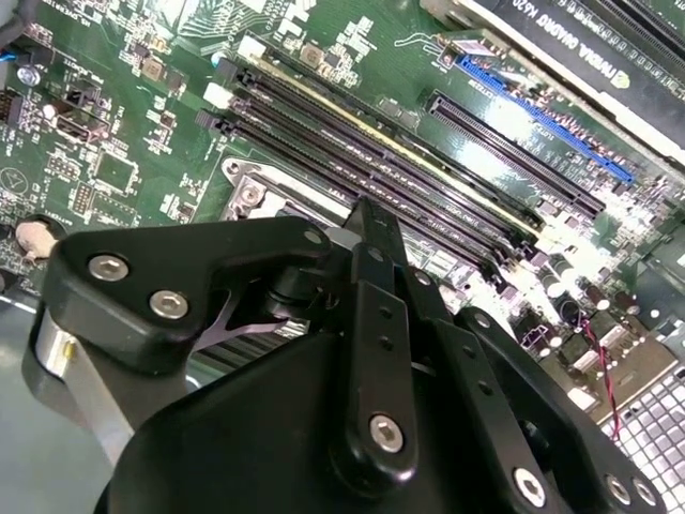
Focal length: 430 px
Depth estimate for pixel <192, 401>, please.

0.065 metres.

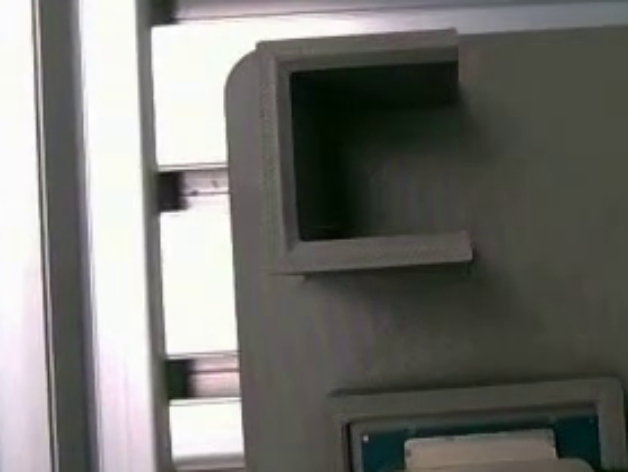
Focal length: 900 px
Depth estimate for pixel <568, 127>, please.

0.180 metres.

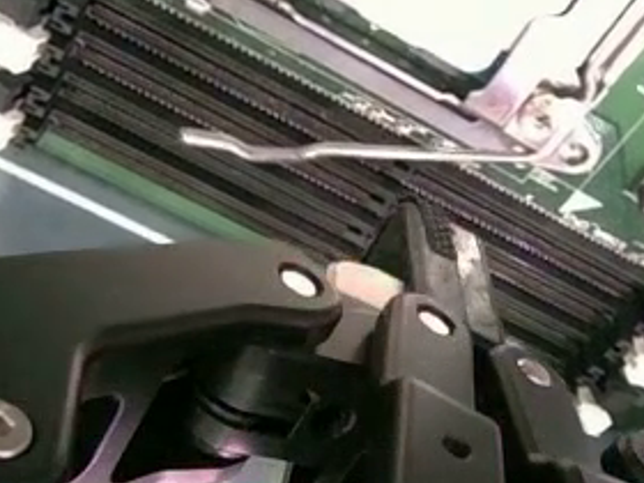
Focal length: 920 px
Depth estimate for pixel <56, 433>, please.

0.076 metres.

